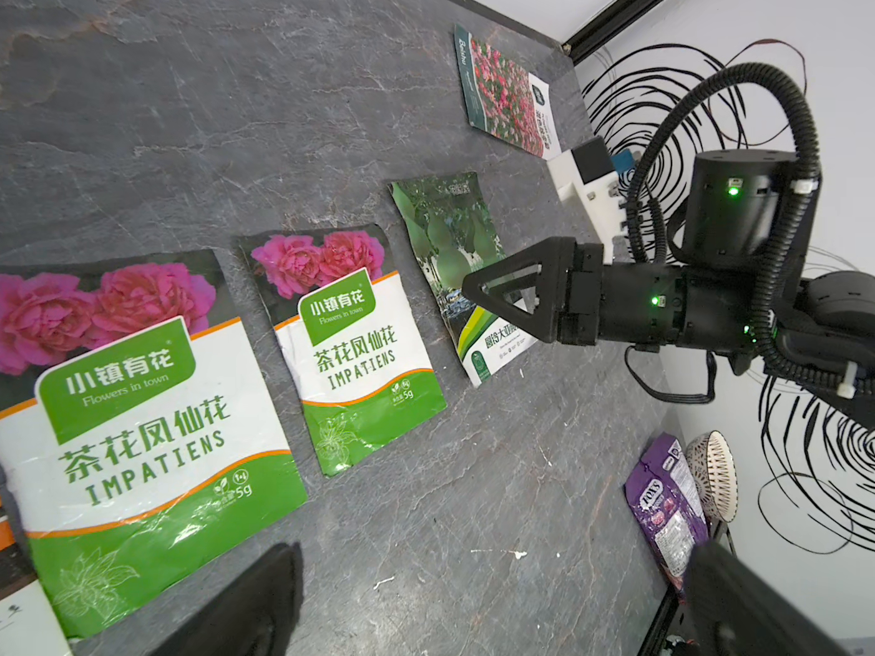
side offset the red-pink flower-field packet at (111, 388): Left: 7.0in.
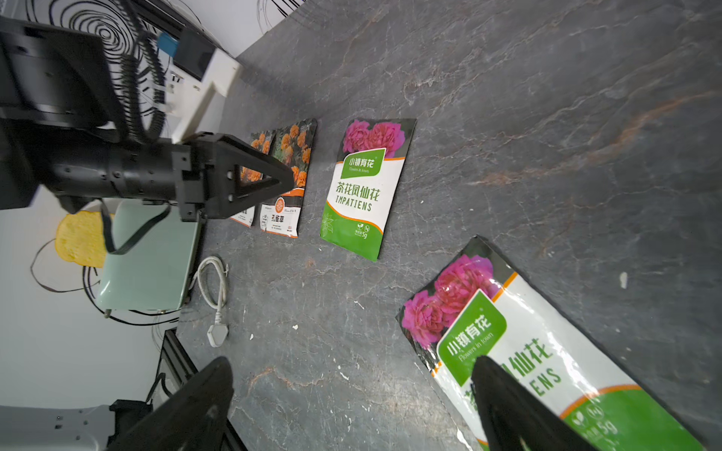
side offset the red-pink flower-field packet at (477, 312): Right: 3.7in.
